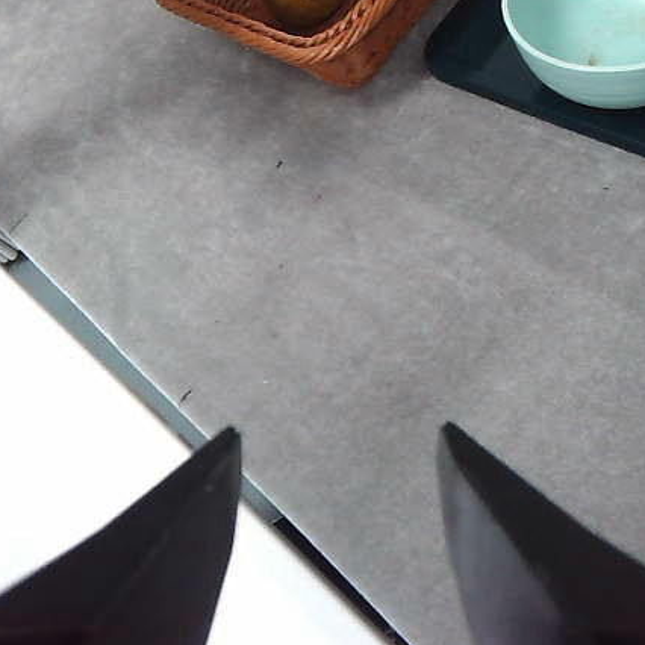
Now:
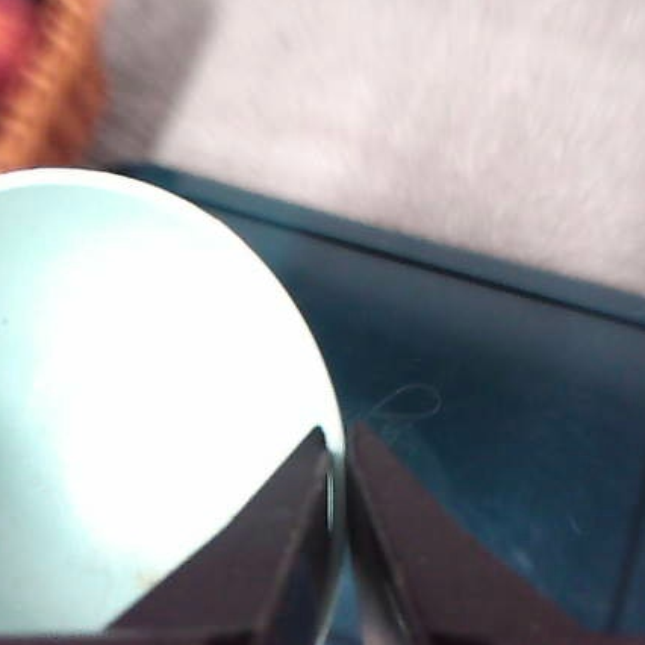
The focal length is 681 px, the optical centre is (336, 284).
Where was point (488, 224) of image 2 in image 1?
out of view
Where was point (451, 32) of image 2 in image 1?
out of view
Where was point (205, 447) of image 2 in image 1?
out of view
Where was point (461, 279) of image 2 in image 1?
out of view
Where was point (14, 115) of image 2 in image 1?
out of view
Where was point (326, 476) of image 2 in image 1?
on the gripper
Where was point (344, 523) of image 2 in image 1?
on the gripper
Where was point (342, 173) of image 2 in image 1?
out of view
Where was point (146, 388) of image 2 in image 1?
out of view
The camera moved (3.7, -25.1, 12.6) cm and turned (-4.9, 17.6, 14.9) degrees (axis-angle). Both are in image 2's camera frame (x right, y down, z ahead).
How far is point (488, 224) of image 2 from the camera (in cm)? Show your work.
In image 1: out of view, so can't triangulate
Estimated depth ~ 27.4 cm
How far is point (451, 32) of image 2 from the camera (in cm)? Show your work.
In image 1: out of view, so can't triangulate
Estimated depth ~ 30.3 cm
